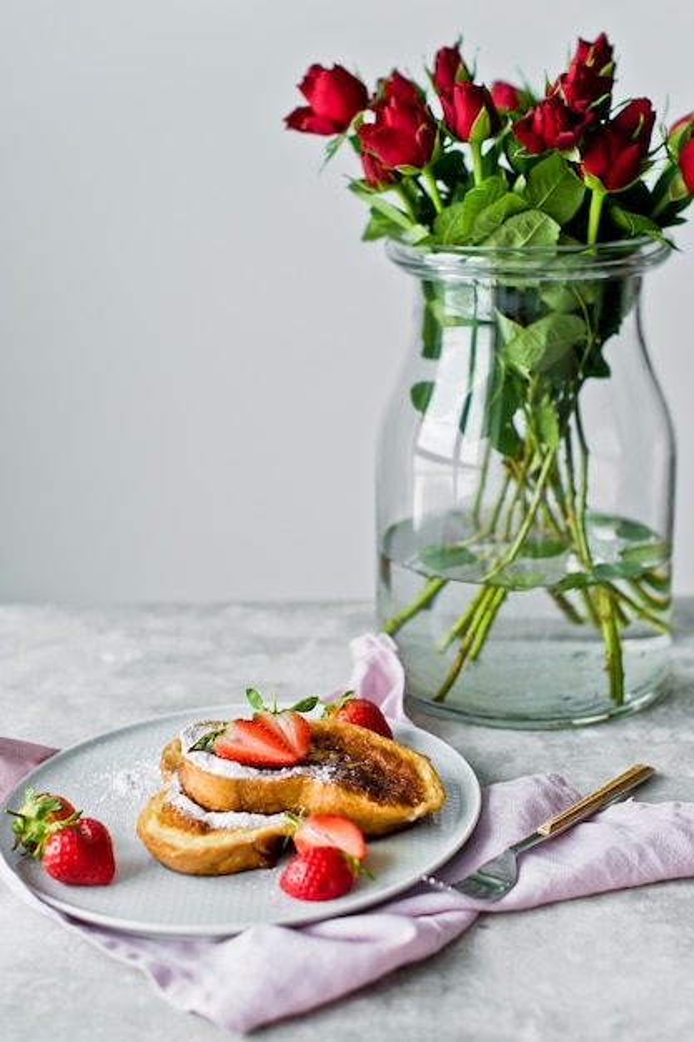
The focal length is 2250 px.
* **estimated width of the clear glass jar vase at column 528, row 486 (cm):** 16.2
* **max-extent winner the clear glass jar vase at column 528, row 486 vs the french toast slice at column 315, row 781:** clear glass jar vase
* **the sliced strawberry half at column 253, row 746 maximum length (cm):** 4.0
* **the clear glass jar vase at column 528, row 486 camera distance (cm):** 124.4
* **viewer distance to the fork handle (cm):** 112.1
